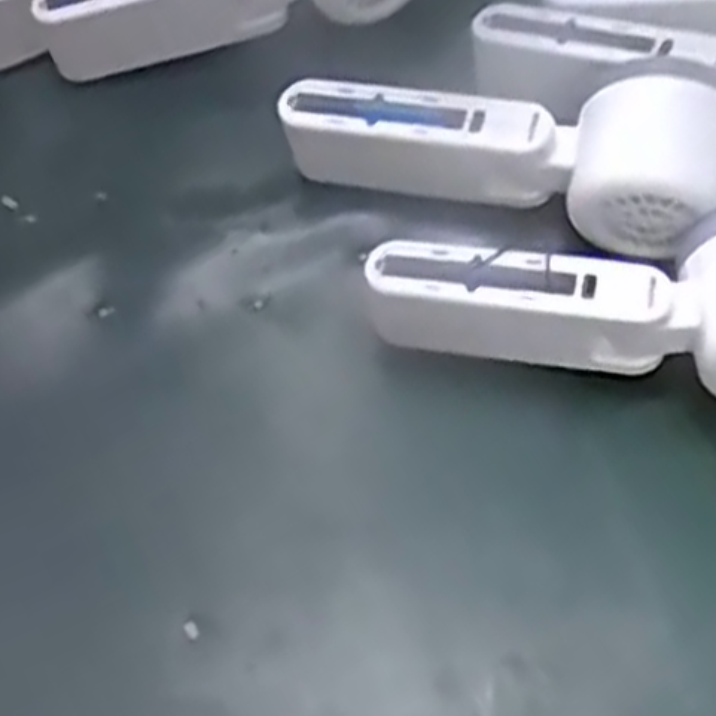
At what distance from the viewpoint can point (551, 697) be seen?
365 millimetres

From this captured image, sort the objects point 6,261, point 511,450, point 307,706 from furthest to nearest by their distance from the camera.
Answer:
point 6,261 > point 511,450 > point 307,706

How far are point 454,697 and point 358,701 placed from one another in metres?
0.030

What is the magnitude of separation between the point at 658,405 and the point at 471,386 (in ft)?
0.215

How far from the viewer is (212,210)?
0.468m

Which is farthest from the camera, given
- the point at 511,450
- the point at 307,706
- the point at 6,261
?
the point at 6,261

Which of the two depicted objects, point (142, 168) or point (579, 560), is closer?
point (579, 560)

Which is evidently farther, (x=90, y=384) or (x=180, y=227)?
(x=180, y=227)

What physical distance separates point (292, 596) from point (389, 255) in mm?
120

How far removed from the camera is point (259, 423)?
419 millimetres

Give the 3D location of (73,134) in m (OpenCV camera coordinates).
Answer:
(-0.118, -0.092, 0.480)

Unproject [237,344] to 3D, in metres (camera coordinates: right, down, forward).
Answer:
(-0.044, -0.005, 0.430)

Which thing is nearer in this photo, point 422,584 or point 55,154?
point 422,584

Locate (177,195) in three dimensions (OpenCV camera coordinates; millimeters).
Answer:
(-73, -66, 470)

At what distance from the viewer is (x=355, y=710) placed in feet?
1.205

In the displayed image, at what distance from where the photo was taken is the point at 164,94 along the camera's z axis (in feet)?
1.615

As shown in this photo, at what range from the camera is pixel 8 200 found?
1.503 feet

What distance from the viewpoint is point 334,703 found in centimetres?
36.9

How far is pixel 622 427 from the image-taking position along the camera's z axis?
409 millimetres

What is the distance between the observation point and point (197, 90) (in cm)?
49.4

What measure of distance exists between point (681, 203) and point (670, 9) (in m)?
0.097

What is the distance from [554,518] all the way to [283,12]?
0.243m

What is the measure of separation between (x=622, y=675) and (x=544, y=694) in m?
0.025
